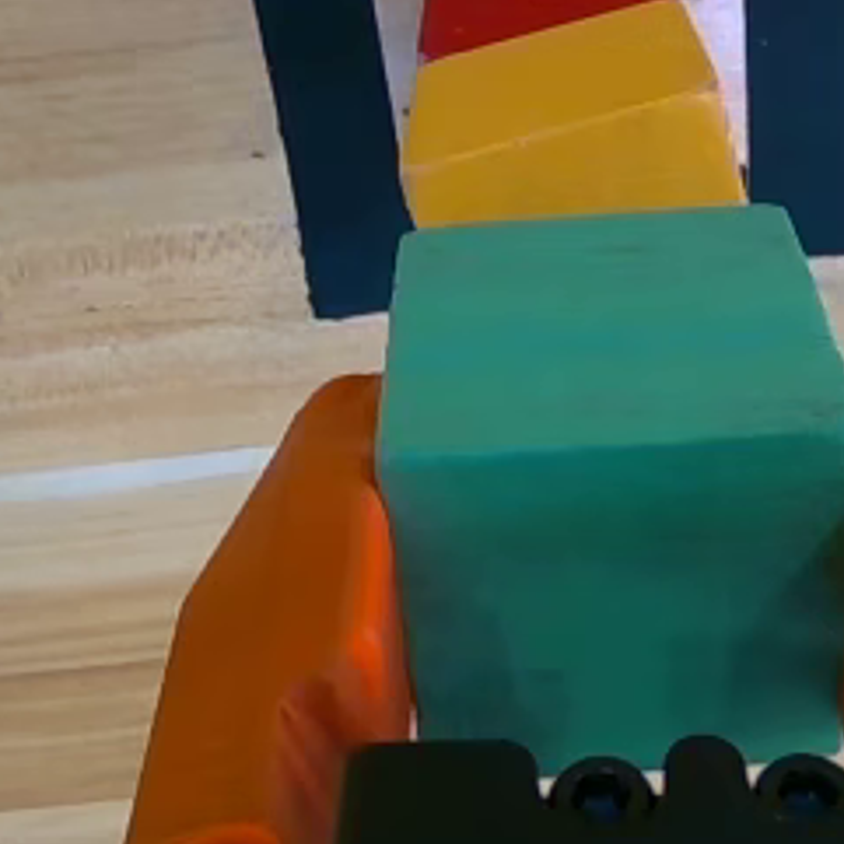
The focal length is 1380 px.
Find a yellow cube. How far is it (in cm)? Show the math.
Position in the image: (593, 113)
Edge pixels: (406, 126), (720, 100)
Size in the image = sqrt((720 - 406)^2 + (126 - 100)^2) = 315 px
True size ≈ 3.9 cm
Distance from the camera = focal length * true size / size in the image = 1380 * 3.9 / 315 = 17.1 cm
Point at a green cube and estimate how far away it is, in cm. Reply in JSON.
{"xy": [618, 457], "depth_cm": 11.1}
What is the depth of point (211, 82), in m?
0.24
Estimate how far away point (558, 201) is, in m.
0.16
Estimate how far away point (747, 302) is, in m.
0.12
